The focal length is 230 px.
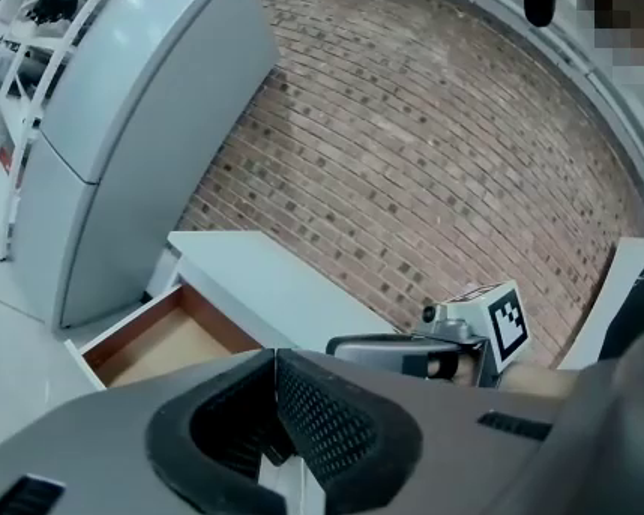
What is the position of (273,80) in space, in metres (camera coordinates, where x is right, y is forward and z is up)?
(-0.210, 0.942, 0.902)

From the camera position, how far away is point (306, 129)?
0.973m

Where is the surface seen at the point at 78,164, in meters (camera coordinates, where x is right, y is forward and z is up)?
(-0.700, 0.396, 0.269)

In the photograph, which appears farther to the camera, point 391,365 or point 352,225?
point 352,225

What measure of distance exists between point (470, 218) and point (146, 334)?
4.305ft

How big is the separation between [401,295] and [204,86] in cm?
118.1

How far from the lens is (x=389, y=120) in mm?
953

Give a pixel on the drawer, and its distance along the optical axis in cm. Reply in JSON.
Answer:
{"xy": [168, 341], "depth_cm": 49.3}

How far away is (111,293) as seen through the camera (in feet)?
2.573

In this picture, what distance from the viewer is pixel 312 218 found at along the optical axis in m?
1.027

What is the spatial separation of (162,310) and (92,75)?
79.4cm

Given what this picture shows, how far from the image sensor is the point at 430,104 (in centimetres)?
93.2

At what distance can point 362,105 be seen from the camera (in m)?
0.948

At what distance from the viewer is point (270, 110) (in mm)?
965

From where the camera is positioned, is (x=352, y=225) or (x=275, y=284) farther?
(x=352, y=225)

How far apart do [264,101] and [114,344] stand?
1174 mm

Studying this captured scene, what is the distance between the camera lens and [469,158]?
958mm

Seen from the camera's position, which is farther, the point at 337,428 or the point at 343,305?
the point at 343,305
